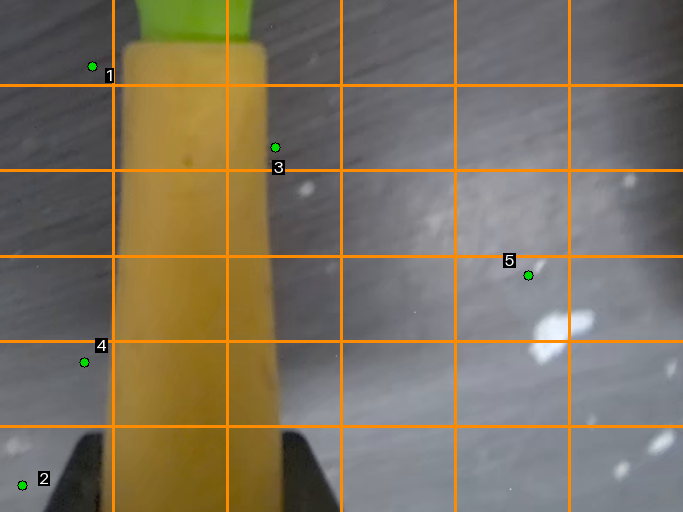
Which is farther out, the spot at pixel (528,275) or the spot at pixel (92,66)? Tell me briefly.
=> The spot at pixel (528,275), it's more distant.
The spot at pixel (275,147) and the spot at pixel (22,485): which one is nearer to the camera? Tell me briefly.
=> Pretty sure it's the spot at pixel (275,147).
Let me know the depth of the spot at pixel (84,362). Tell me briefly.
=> Close to 0.11 meters.
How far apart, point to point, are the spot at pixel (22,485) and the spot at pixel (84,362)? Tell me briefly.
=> Roughly 0.03 meters.
